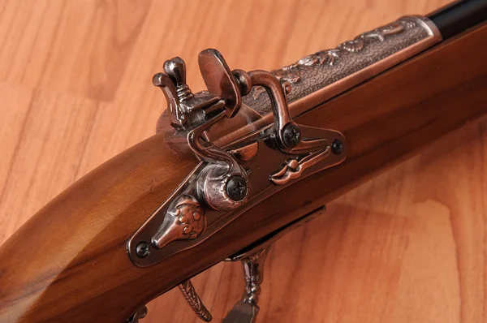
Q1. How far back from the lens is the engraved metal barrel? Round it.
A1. Approx. 19 inches.

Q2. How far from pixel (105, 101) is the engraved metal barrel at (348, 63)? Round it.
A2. Approx. 6 inches.

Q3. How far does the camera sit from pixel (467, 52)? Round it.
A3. Approx. 20 inches.

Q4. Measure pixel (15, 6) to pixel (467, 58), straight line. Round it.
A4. Approx. 10 inches.

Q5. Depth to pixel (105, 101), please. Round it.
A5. Approx. 23 inches.

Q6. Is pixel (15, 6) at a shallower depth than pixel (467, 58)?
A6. No.

